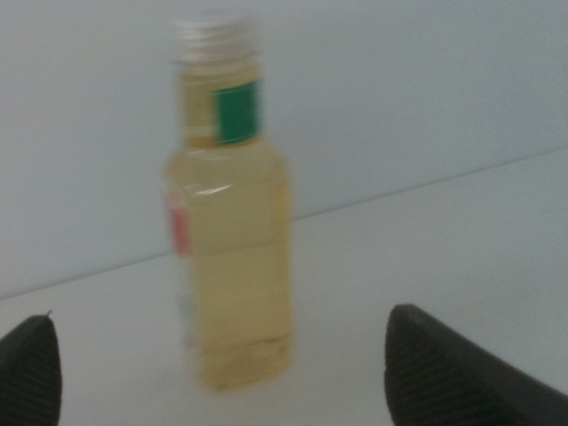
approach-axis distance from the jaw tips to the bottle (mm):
140
